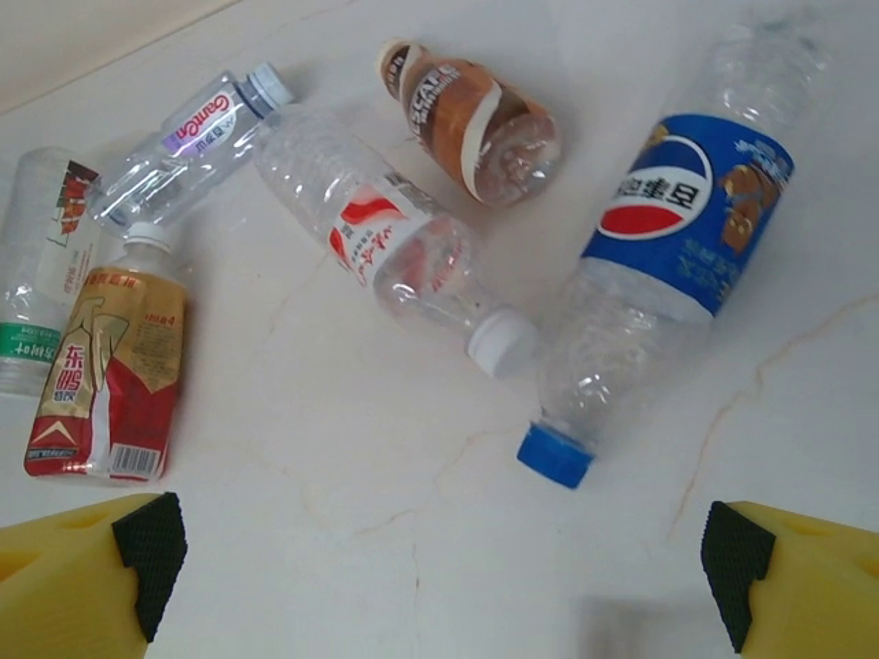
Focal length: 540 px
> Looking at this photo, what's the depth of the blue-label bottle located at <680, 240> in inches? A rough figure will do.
9in
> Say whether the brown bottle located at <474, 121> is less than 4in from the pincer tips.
no
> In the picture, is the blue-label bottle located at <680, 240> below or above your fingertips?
above
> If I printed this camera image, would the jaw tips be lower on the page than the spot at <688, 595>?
no
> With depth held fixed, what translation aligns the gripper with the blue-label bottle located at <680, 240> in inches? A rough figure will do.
4in right; 0in up
